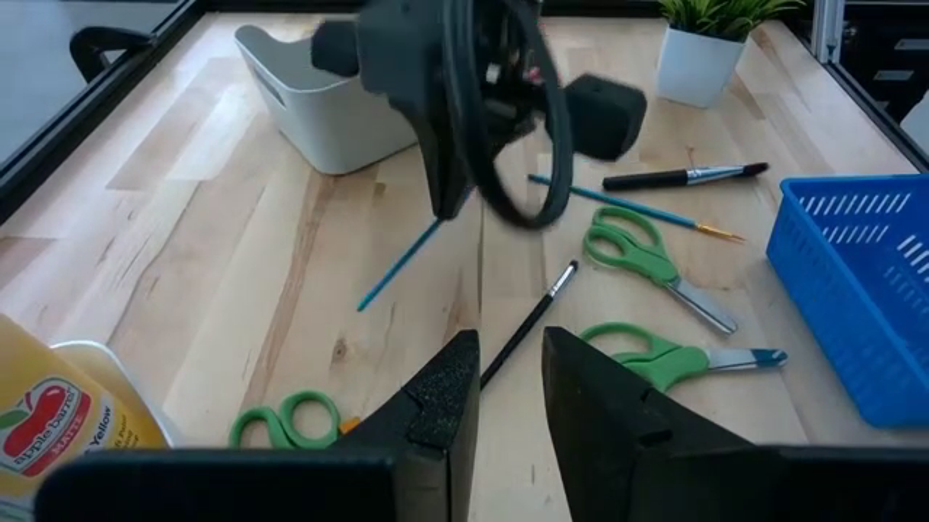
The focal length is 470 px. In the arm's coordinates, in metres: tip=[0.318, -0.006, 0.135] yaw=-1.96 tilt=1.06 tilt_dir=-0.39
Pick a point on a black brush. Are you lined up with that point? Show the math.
Black brush: at (527, 326)
Where the gripper would land, going straight down: (491, 510)
Gap right in the picture ≈ 0.025 m
Gap up in the picture ≈ 0.102 m
Picture right, in the arm's axes = (cos(yaw), sin(yaw)) = (cos(-1.96), sin(-1.96)) = (-0.379, -0.925)
Picture up, in the arm's axes = (-sin(yaw), cos(yaw)) = (0.925, -0.379)
Move = gap right × picture right + gap up × picture up = 0.025 × (-0.379, -0.925) + 0.102 × (0.925, -0.379) = (0.085, -0.062) m
Target = tip + move = (0.318, -0.006) + (0.085, -0.062) = (0.403, -0.068) m
Length of the move = √(0.085² + (-0.062)²) = 0.105 m
Lined up (within 0.02 m)? 0.105 ≥ 0.02, so no
